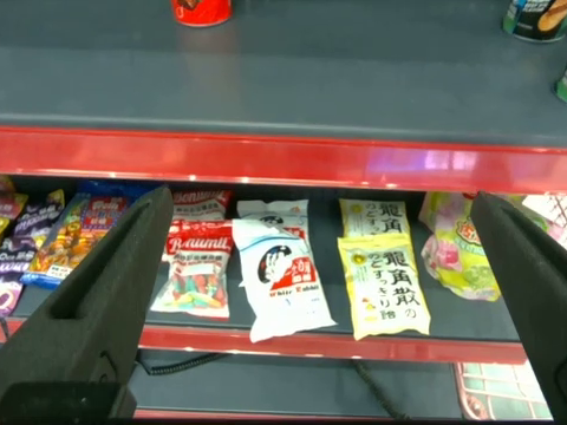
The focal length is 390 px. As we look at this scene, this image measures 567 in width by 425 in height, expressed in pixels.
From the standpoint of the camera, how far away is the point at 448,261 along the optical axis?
1.929 ft

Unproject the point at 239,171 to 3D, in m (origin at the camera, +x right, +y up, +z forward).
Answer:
(-0.034, 0.032, 0.311)

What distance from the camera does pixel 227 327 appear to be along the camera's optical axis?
1.868ft

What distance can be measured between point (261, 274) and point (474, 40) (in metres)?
0.404

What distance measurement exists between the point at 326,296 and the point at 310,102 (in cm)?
35.8

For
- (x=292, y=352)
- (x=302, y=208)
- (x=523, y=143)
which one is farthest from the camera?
(x=302, y=208)

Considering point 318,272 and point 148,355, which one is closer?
point 318,272

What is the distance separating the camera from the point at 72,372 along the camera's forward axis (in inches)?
2.80

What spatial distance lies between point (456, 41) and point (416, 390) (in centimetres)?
73.5

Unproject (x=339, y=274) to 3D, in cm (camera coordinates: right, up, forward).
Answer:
(9.2, -10.1, 62.3)

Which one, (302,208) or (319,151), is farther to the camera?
(302,208)

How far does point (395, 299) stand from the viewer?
58.0 centimetres

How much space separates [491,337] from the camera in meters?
0.566

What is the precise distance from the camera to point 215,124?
30.5cm

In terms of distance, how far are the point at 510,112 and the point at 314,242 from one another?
397mm

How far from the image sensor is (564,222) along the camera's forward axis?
0.561 meters

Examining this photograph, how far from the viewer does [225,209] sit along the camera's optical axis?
2.291 feet

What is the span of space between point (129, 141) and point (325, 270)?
0.401 metres

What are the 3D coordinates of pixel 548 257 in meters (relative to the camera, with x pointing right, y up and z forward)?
(0.066, -0.011, 0.094)

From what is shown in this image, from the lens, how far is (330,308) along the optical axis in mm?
588

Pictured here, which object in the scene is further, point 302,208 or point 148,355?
point 148,355

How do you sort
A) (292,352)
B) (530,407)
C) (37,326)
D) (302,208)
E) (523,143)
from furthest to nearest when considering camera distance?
1. (530,407)
2. (302,208)
3. (292,352)
4. (523,143)
5. (37,326)

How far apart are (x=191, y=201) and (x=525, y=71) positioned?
0.532 meters
